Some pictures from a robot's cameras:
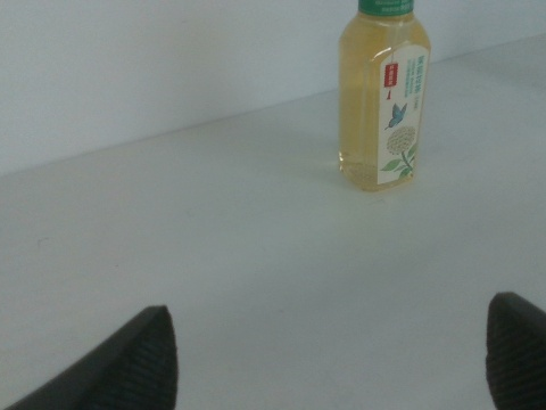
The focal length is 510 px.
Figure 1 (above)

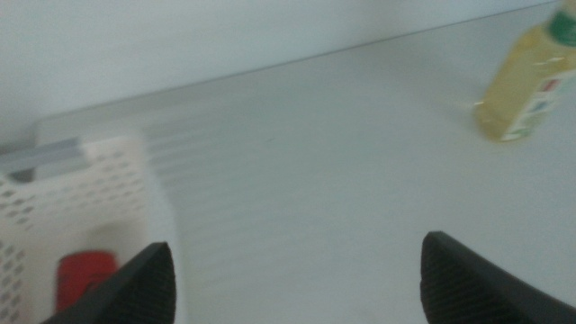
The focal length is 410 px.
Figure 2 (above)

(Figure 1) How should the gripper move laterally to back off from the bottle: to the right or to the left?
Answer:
Left.
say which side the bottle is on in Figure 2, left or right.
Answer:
Right.
